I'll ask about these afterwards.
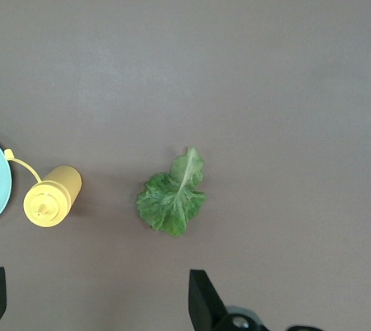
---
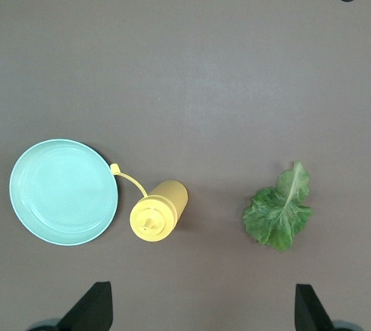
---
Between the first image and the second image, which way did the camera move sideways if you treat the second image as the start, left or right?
right

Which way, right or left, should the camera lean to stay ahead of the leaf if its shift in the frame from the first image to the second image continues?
right

